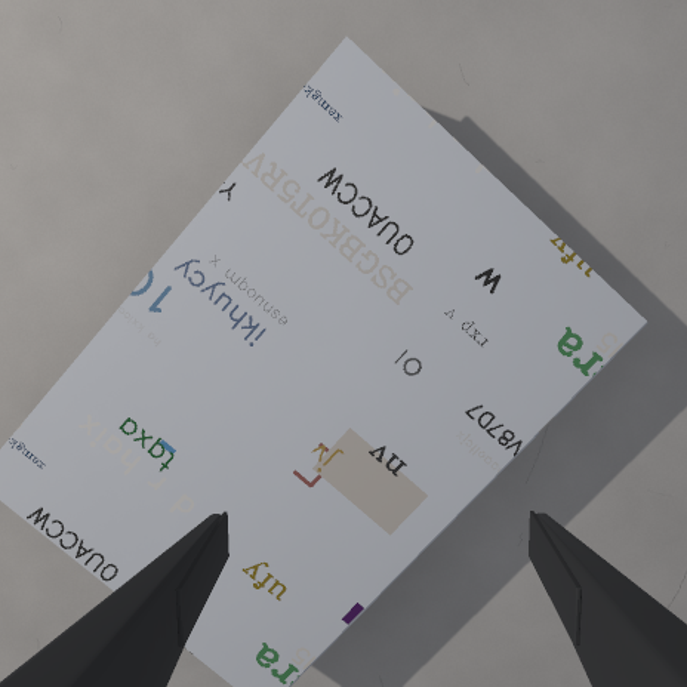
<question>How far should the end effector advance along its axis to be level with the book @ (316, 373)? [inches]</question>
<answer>Roughly 2.2 inches.</answer>
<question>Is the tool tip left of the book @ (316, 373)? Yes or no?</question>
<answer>No</answer>
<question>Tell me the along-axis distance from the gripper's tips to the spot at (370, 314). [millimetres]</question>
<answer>The spot at (370, 314): 56 millimetres.</answer>
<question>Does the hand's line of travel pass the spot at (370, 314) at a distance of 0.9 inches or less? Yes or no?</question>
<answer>No</answer>
